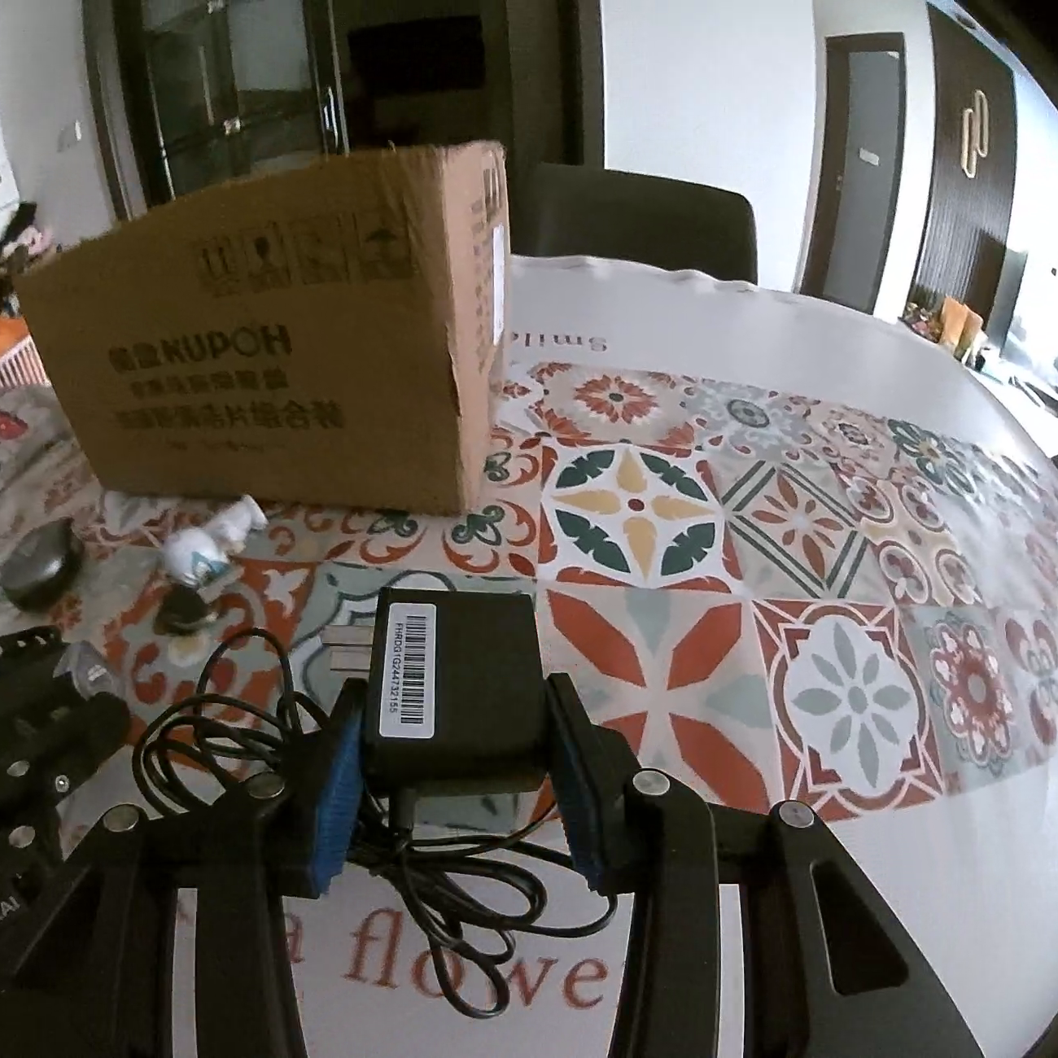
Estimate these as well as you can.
How about the power adapter, does it exceed 5.9 centimeters across?
no
Which is nearer to the camera, would you say: the power adapter or the cardboard box?
Weighing the power adapter against the cardboard box for camera distance, the nearer is the power adapter.
The cardboard box at (x=286, y=336) from the power adapter at (x=457, y=692), distance? Use cm.
The 3D distance between the cardboard box at (x=286, y=336) and the power adapter at (x=457, y=692) comes to 13.7 centimeters.
